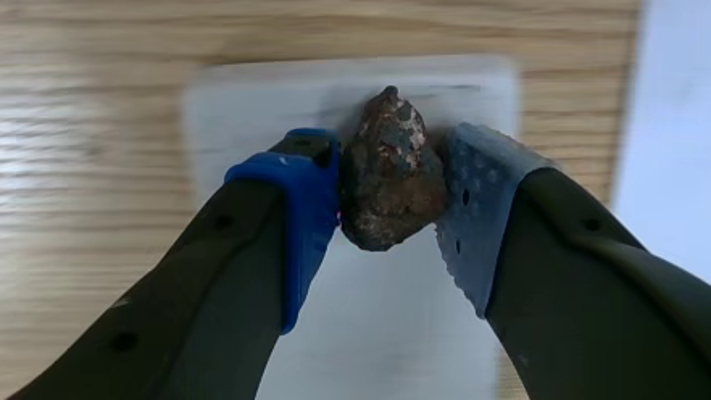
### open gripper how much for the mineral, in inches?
about 0.8 inches

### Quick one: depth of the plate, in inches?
about 5.4 inches

